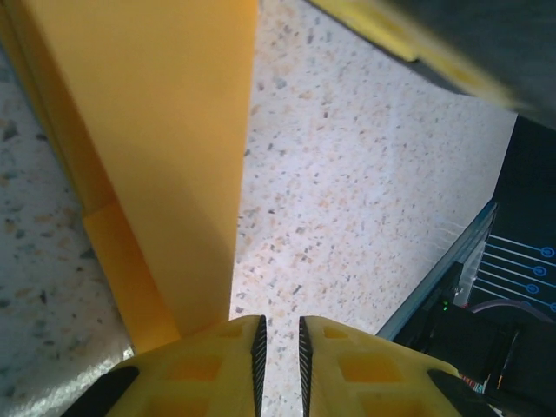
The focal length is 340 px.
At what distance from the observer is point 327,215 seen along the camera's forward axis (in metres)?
0.14

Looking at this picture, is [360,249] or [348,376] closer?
[348,376]

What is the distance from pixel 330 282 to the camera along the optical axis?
168 mm

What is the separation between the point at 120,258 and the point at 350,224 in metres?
0.12

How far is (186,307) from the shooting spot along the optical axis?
88mm

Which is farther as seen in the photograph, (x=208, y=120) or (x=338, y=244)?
(x=338, y=244)

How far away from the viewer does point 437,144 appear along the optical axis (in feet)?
0.76

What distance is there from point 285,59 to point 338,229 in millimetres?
83

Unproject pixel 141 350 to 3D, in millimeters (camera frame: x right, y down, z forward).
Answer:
(-35, 37, 87)

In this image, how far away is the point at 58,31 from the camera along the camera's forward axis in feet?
0.17

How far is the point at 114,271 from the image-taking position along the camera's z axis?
2.95 inches

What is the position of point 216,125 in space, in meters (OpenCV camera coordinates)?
(-0.014, -0.019, 0.079)

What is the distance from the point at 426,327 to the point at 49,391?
34.8 cm

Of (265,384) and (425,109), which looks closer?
(265,384)

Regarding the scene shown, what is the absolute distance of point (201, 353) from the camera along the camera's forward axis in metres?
0.07

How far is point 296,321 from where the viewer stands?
153mm

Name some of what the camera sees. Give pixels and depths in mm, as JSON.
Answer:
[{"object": "orange paper", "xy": [174, 156], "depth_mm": 73}]
